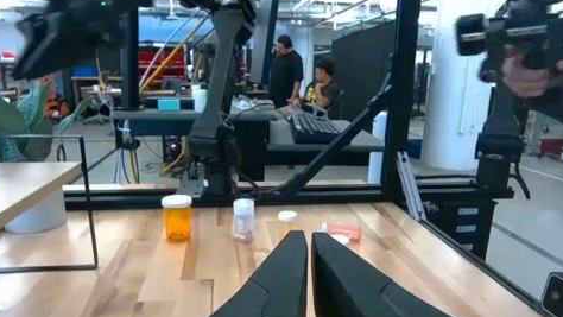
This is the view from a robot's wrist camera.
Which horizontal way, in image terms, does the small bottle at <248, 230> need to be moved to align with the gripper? Right
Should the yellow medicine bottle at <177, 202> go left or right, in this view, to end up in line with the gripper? Right
